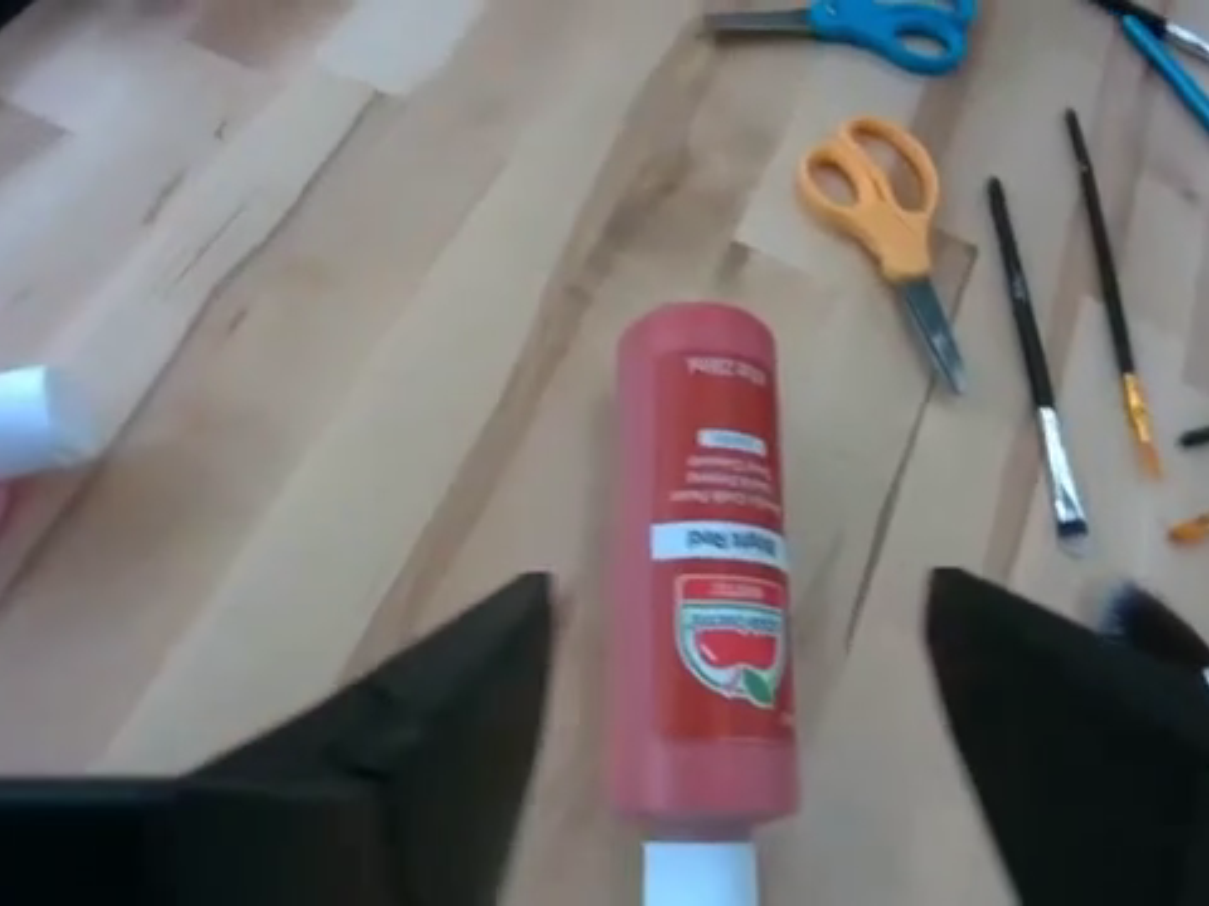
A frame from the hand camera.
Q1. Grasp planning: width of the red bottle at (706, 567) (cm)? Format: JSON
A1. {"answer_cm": 4.5}

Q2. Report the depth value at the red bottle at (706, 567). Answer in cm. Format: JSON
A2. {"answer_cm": 20.1}

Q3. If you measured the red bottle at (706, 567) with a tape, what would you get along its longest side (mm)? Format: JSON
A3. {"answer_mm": 138}

